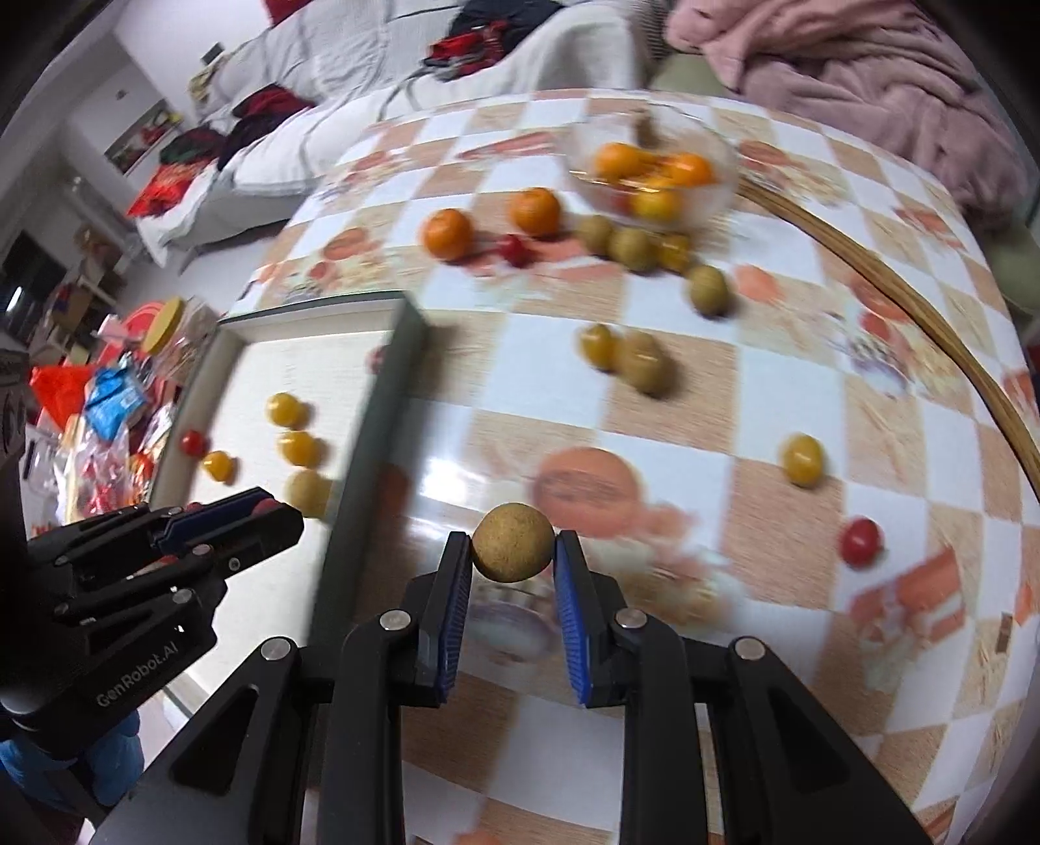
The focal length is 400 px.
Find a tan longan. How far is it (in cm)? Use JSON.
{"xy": [512, 543], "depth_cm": 11.1}
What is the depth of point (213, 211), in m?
1.218
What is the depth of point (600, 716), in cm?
14.2
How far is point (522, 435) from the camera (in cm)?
19.8
